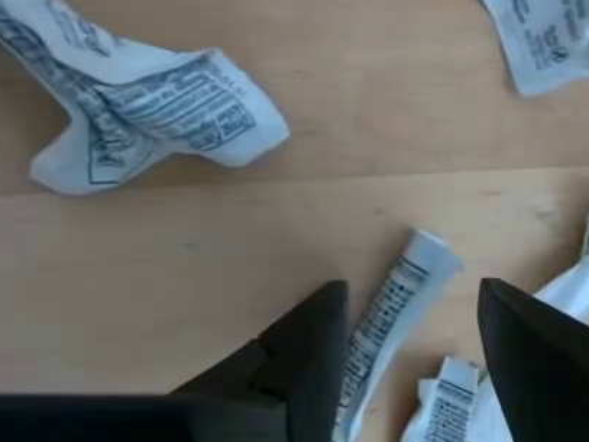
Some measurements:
Query: Which of the two, the point at 546,83 or the point at 129,84, is further from the camera?
Result: The point at 546,83
Query: Is the point at 392,25 less than 4 cm out from the lens?
Result: No
Query: Need depth of the point at 417,393 from the camera. (in centimetres)
Result: 11.8 cm
Query: Based on this photo, what's the distance between the point at 546,83 and the narrow wrapped strip near 391,309 (centimetres)?
Result: 6.3 cm
Query: Where along the depth axis is the point at 523,54, counting from the camera (centimetres)?
Result: 9.8 cm
Query: Looking at this photo, is the narrow wrapped strip near 391,309 or the point at 274,341 farther from where the picture was taken?
Result: The narrow wrapped strip near 391,309
Query: Give me the range from the camera to the point at 414,312. (in centimetres)
Result: 10.3 cm
Query: Find the real distance, not the image one, between the point at 129,84 and the point at 414,312. (in centimetres)
Result: 7.2 cm
